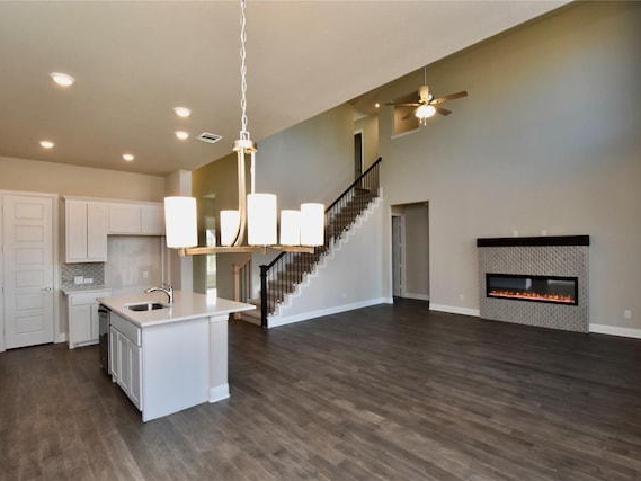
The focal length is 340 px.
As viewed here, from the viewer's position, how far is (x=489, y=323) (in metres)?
6.33

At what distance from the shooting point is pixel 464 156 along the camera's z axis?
7.15 metres

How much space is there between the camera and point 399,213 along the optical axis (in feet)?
29.8

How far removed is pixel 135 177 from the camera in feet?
21.7

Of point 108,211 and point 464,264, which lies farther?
point 464,264

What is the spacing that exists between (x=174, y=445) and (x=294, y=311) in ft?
13.6

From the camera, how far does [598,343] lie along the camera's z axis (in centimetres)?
500

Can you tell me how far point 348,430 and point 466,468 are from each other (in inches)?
35.8

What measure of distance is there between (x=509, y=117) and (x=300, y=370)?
6024 millimetres

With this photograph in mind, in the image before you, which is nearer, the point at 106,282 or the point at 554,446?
the point at 554,446

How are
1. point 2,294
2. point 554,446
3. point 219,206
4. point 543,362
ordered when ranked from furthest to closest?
point 219,206 → point 2,294 → point 543,362 → point 554,446

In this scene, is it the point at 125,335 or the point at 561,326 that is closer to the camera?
the point at 125,335

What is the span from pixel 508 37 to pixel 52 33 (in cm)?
733

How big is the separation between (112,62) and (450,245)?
6.64m

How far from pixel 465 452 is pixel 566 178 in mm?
5365

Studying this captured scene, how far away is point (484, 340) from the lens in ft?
17.2

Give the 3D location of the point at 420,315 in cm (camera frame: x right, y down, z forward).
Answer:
(208, 156, 705)

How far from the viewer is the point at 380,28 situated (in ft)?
7.72

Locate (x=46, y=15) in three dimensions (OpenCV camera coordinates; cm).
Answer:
(-171, -141, 219)

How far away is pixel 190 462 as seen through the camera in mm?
2442

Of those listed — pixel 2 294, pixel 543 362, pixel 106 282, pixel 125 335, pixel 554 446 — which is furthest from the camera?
pixel 106 282

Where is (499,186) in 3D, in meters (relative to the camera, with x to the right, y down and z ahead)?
(3.53, -1.06, 6.68)

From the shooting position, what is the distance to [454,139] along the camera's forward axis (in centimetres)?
730
